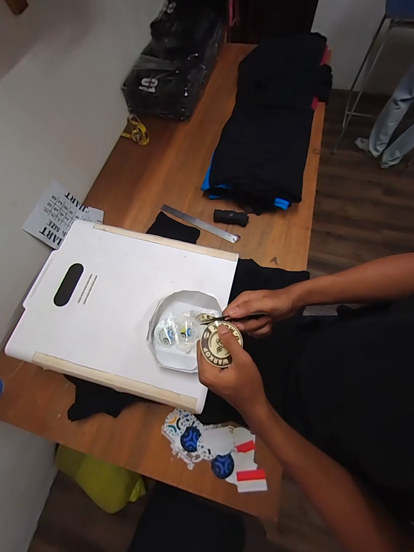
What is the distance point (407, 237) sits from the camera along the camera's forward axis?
1.70m

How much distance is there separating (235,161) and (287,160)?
0.21 meters

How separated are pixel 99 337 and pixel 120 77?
4.178 feet

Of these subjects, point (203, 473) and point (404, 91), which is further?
point (404, 91)

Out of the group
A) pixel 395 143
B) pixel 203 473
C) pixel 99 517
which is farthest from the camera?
pixel 395 143

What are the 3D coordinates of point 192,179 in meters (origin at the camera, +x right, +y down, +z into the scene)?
(-0.060, -0.397, 0.947)

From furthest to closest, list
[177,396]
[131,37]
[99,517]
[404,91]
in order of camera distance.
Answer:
[404,91] > [99,517] > [131,37] > [177,396]

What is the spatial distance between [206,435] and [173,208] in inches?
29.97

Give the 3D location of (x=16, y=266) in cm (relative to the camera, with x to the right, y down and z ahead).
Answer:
(-65.5, -3.2, 78.8)

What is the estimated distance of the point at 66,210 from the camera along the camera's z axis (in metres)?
0.86

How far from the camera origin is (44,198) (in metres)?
0.79

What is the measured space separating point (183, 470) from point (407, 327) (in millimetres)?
690

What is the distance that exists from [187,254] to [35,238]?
555mm

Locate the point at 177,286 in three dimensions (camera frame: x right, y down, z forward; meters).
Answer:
(-0.077, 0.027, 0.601)

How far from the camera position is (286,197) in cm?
80.9

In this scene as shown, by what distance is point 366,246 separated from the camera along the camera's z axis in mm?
1698

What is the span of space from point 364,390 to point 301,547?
3.664ft

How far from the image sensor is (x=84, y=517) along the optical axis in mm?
1227

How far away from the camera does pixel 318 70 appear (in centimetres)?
109.0

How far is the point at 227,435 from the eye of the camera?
61.2cm

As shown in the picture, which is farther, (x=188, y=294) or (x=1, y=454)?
(x=1, y=454)

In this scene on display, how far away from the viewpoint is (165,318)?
1.863ft

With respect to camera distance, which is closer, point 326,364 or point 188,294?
point 188,294
